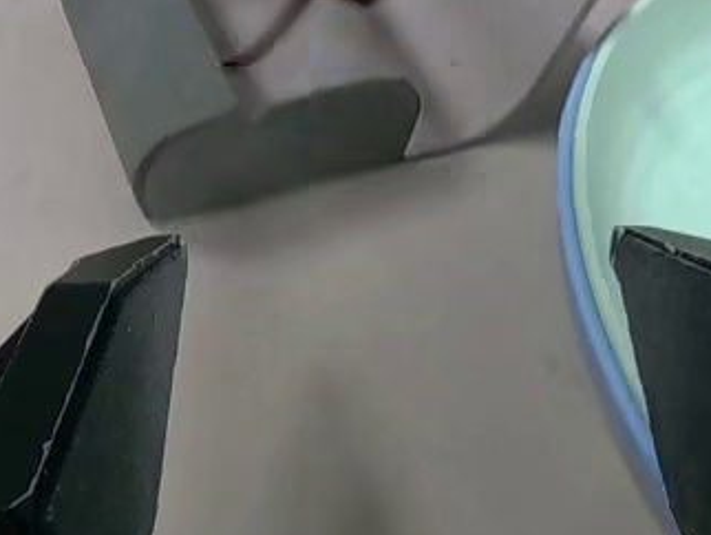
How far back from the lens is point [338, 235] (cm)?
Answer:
Approximately 17 centimeters.
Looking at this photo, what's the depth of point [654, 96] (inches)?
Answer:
That's 7 inches.
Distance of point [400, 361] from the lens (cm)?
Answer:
The depth is 16 centimeters.
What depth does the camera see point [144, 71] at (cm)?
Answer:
About 15 centimeters from the camera.
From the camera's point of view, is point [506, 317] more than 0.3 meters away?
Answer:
Nope
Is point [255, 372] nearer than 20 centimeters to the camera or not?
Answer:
Yep
